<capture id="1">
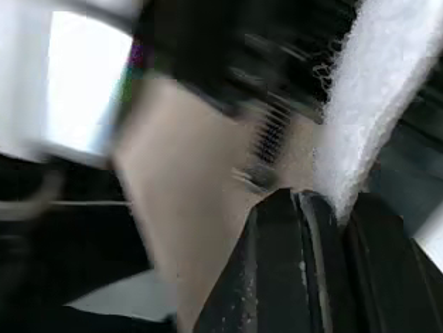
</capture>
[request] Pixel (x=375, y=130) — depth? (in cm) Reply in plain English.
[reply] Roughly 7 cm from the viewpoint.
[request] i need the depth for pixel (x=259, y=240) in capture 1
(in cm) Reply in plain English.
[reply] Roughly 7 cm from the viewpoint.
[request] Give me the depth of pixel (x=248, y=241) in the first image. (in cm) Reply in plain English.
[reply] Looks like 7 cm.
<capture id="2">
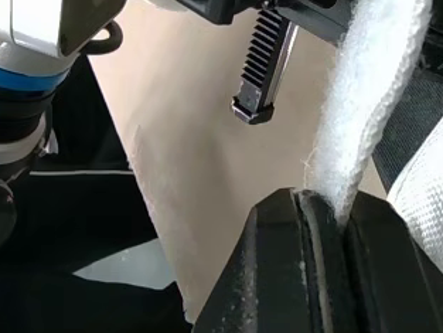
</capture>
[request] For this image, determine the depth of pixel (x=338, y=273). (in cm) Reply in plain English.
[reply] 7 cm or so.
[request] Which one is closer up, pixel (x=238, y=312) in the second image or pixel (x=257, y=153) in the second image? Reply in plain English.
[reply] Pixel (x=238, y=312) in the second image is nearer the lens.
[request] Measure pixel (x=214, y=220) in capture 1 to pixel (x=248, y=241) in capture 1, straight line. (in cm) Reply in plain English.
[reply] ~21 cm
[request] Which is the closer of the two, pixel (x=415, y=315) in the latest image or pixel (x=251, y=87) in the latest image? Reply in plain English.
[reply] Pixel (x=415, y=315) in the latest image, it seems.
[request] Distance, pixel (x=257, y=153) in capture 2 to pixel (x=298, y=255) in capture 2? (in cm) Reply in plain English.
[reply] Close to 17 cm.
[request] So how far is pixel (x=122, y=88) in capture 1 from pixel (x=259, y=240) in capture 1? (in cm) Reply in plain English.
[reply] approx 5 cm
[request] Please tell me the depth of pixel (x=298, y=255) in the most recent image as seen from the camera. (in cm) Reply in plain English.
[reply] It's about 7 cm away.
